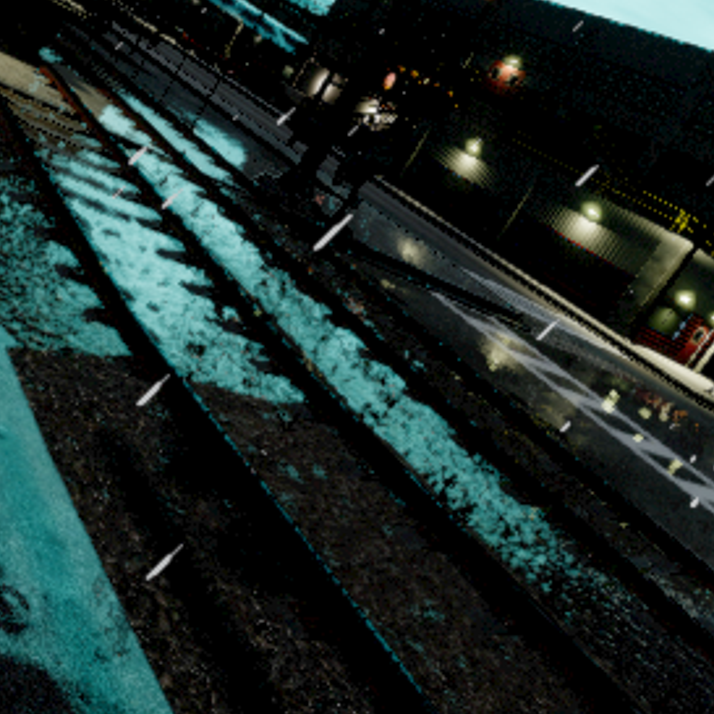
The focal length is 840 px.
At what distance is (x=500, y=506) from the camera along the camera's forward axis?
29.2 feet

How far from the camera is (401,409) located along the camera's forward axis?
9831 millimetres

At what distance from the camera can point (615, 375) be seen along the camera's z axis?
87.5ft

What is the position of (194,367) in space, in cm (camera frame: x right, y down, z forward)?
(-145, 8, 736)

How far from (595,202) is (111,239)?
1386 inches

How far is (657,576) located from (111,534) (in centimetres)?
690

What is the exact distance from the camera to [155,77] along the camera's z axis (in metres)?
33.5

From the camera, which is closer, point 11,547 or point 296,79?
point 11,547

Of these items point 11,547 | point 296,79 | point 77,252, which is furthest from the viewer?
point 296,79

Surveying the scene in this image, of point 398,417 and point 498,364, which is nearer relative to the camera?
point 398,417

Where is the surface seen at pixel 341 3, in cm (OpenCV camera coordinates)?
(-121, -2964, 6729)

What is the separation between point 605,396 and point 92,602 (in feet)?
60.7

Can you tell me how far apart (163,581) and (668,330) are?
4011cm

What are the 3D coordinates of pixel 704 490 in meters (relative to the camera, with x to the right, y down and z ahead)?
(6.22, 2.26, 17.50)

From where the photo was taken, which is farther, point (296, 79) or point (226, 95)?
point (296, 79)

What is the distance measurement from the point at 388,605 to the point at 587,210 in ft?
124

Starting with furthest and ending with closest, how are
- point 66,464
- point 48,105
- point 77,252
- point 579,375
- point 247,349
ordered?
1. point 579,375
2. point 48,105
3. point 247,349
4. point 77,252
5. point 66,464

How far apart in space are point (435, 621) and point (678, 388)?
29.8 m

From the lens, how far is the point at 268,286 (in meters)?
11.3

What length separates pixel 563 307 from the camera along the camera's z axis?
37.2 meters

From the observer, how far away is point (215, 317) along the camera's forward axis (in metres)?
8.83

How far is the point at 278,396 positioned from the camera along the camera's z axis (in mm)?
7970

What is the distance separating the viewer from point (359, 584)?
229 inches
